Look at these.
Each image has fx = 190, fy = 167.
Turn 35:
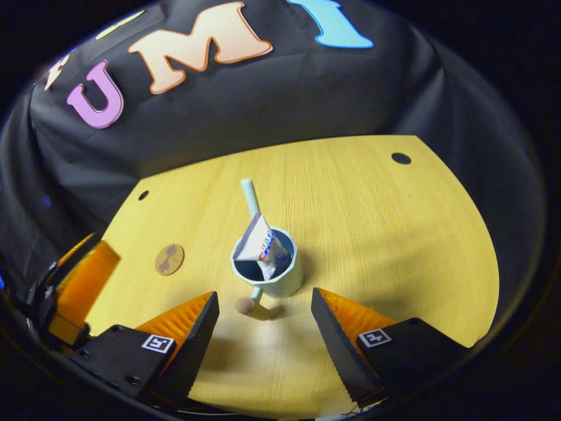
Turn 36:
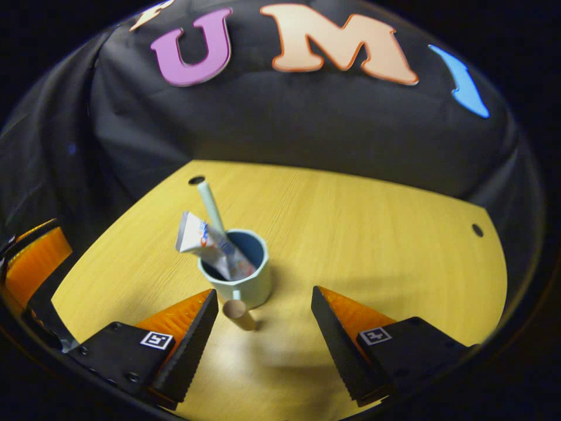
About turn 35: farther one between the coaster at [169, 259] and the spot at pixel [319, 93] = The spot at pixel [319, 93].
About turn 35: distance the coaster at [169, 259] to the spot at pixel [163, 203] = 239 mm.
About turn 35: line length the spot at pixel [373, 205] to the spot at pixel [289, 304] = 247 mm.
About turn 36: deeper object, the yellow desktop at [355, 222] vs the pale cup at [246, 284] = The yellow desktop.
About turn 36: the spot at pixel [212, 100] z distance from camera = 477 mm.
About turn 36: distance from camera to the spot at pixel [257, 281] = 204 mm.
